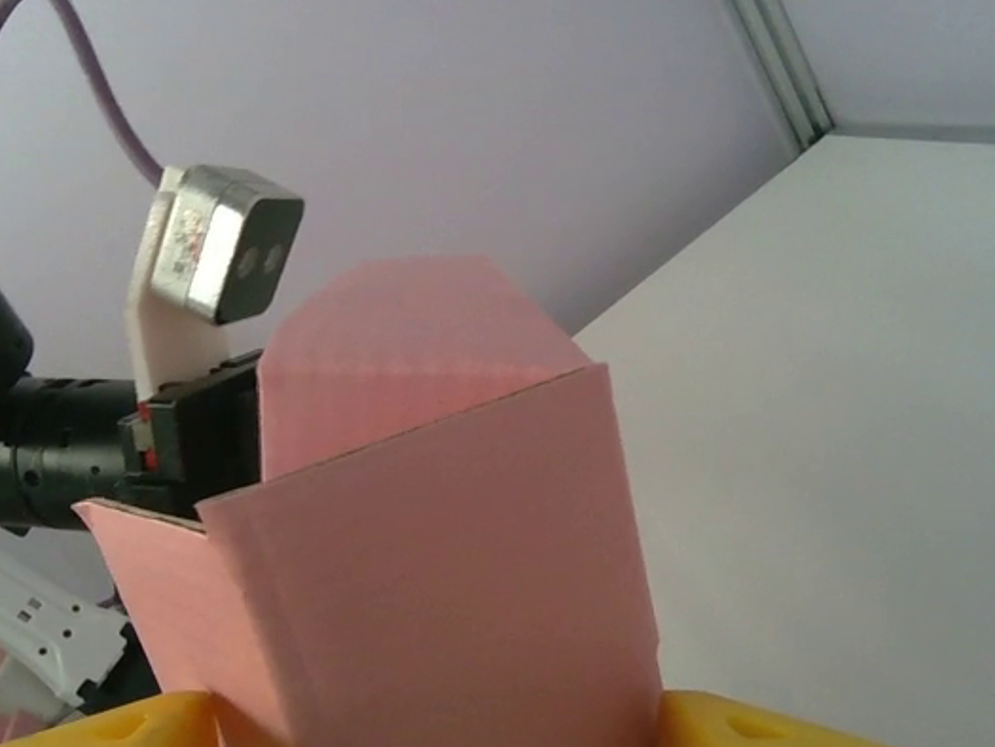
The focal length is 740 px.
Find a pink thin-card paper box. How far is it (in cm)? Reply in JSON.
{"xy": [416, 617], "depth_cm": 8.1}
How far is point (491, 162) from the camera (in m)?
0.754
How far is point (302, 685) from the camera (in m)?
0.078
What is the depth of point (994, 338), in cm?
42.4
